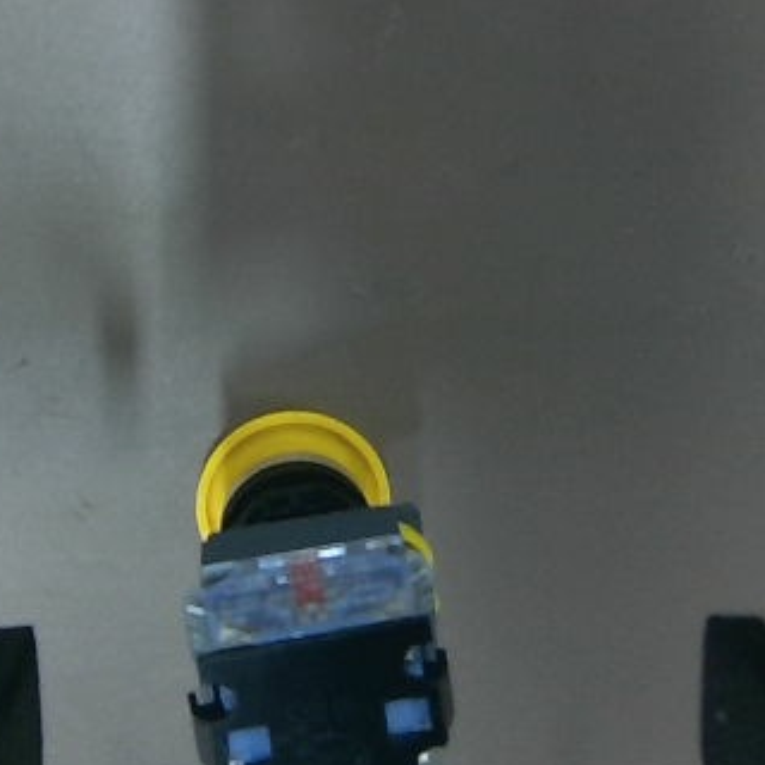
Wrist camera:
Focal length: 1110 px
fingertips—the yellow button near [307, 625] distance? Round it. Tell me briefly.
1 centimeter in a straight line.
